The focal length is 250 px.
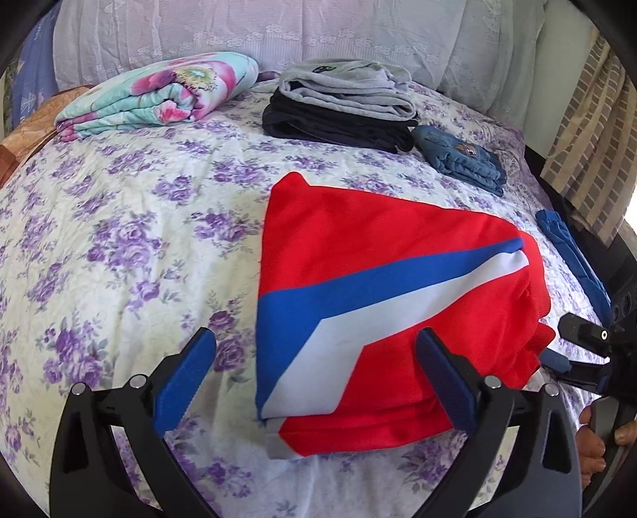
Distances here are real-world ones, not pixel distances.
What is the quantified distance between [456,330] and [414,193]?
236mm

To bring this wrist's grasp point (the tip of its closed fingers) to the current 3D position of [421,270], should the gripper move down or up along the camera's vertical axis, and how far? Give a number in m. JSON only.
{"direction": "up", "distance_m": 0.030}

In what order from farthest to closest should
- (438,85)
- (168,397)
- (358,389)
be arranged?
(438,85)
(358,389)
(168,397)

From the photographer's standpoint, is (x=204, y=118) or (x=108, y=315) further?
(x=204, y=118)

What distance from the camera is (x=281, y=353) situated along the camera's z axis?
0.10 metres

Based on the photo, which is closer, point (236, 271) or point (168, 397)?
point (168, 397)

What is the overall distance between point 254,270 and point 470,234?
0.16m

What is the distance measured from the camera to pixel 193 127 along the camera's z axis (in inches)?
12.22

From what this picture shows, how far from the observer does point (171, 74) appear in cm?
27.0

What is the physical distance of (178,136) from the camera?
0.28 metres

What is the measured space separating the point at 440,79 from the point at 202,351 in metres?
0.91

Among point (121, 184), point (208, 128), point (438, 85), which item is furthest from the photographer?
point (438, 85)

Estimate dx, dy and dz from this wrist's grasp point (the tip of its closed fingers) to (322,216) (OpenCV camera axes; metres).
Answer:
(0.005, -0.066, 0.039)

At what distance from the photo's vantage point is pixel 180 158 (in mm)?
241

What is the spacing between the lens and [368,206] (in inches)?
6.84

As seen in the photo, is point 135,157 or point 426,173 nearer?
point 135,157

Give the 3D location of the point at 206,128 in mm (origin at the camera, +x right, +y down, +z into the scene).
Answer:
(-176, -217, 326)

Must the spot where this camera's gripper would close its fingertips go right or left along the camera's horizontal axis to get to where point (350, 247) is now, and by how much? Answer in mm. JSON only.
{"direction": "right", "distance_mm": 22}

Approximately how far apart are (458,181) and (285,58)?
2.036 feet

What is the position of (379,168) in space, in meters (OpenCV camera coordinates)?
(0.094, -0.137, 0.333)

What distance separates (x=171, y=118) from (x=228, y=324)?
38.0 cm

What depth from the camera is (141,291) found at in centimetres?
12.9

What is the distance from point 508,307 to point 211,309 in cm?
20.1

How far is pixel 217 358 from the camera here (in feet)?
0.40

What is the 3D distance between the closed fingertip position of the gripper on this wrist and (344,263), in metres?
0.04

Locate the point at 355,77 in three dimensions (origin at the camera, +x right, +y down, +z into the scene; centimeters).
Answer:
(6.8, -31.0, 32.3)

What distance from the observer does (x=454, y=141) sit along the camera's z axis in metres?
0.46
